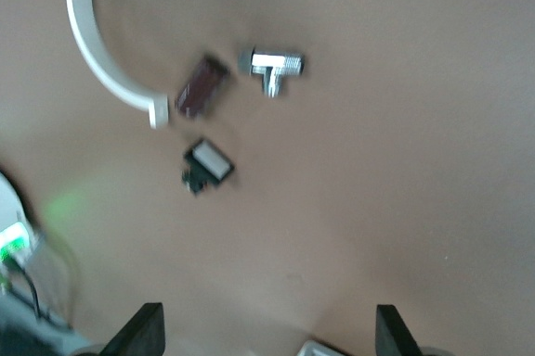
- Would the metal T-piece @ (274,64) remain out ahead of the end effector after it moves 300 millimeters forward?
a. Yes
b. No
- b. No
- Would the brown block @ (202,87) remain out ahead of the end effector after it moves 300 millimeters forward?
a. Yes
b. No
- b. No
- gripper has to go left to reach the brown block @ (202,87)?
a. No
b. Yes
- b. Yes
